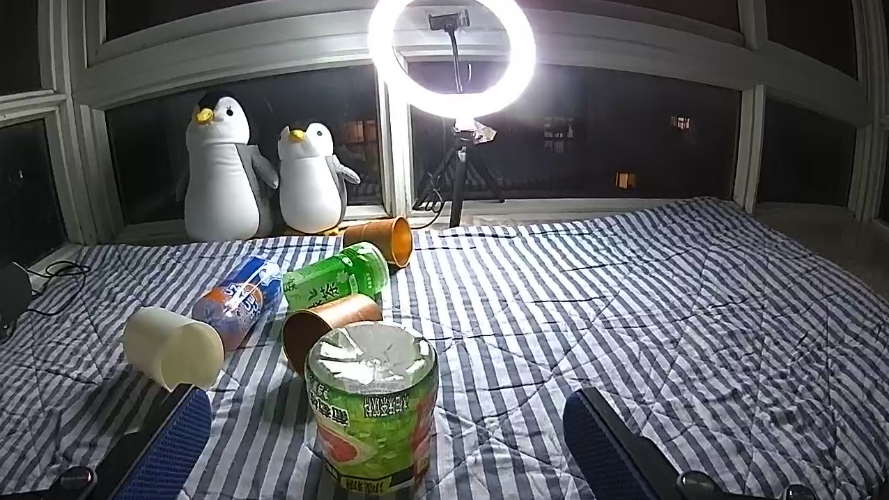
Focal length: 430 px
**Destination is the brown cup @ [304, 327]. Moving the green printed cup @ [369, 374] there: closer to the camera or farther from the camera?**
Farther.

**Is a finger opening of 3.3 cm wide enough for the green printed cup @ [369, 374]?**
No.

